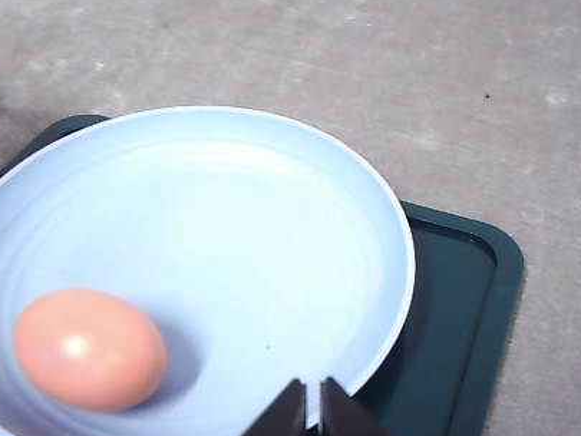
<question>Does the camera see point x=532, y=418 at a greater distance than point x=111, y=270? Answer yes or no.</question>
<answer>No.</answer>
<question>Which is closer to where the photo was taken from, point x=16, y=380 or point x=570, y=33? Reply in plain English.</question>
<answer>Point x=16, y=380 sits closer.</answer>
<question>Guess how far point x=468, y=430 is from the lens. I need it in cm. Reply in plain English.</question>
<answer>The depth is 24.4 cm.</answer>
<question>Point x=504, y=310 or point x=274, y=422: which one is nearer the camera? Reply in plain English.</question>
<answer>It's point x=274, y=422.</answer>
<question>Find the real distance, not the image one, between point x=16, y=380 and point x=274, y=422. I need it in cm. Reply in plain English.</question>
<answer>roughly 18.3 cm</answer>
